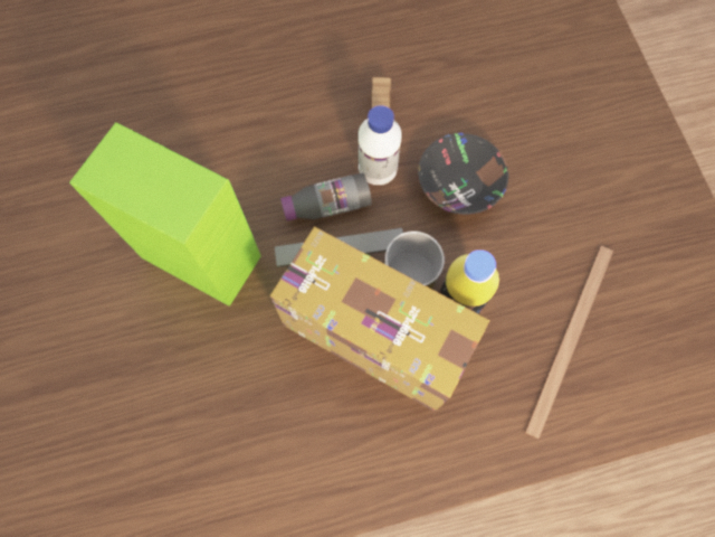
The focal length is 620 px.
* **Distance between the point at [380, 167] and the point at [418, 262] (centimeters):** 12.8 cm
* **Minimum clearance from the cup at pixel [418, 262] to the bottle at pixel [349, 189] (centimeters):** 7.0 cm
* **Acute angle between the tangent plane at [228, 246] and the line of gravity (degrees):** 0 degrees
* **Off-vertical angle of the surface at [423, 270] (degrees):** 90 degrees
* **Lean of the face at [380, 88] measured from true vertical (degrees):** 90 degrees
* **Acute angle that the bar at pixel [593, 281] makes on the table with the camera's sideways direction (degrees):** 63 degrees
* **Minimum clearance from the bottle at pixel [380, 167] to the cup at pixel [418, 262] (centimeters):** 9.8 cm
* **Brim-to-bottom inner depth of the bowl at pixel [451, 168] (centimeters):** 2.4 cm
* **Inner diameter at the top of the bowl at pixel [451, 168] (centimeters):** 11.0 cm
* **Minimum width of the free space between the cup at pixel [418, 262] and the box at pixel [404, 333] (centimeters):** 1.0 cm
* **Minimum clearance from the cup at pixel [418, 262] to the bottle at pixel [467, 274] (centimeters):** 0.7 cm
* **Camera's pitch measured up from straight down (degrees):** 19 degrees
